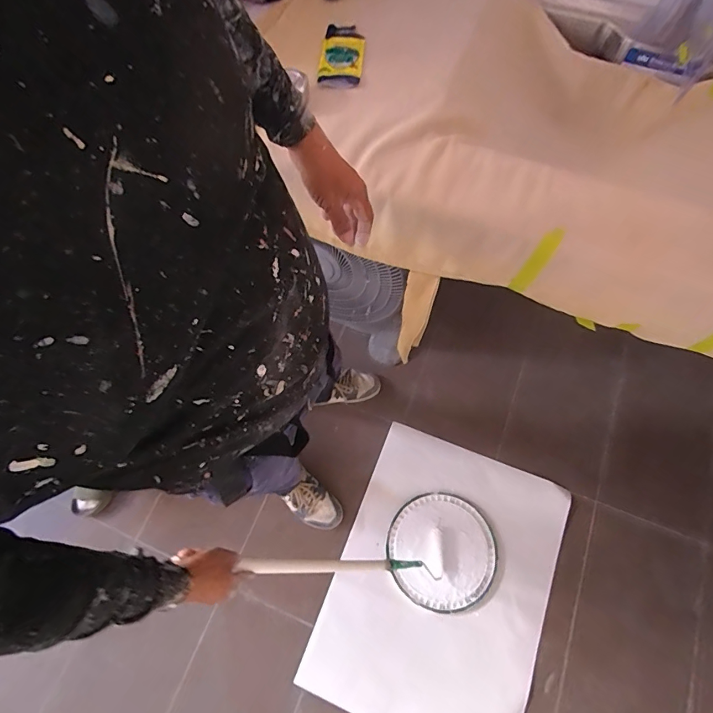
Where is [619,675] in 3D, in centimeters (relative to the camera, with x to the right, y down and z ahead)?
(71.5, 86.6, 116.3)

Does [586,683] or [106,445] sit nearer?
[106,445]

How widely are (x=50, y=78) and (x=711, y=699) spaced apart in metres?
1.738

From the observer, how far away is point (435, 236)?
633 millimetres

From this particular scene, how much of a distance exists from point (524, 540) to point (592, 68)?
117.1cm

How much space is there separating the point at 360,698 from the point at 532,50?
151.5 cm

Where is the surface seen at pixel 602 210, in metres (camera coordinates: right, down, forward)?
(0.337, -0.199, 0.586)

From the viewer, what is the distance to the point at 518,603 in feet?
3.944

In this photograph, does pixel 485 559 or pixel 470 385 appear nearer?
pixel 485 559

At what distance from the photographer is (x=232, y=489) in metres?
0.537

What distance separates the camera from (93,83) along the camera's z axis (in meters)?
0.151

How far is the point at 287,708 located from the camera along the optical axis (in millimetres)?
1130

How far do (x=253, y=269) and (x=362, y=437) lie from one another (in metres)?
1.186

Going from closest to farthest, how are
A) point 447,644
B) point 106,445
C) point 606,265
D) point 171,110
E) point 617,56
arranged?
1. point 171,110
2. point 106,445
3. point 606,265
4. point 617,56
5. point 447,644

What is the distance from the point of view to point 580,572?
124.6 centimetres

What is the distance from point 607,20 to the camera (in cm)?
78.2

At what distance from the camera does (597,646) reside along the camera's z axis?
1.186 m

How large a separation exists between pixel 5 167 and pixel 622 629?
159.5cm

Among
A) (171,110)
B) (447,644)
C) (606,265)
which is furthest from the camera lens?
(447,644)

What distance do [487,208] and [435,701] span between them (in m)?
1.186

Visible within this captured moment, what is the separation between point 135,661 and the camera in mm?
1446

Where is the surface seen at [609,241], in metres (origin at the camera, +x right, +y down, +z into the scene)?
(0.331, -0.151, 0.560)

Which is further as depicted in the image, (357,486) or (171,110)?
(357,486)
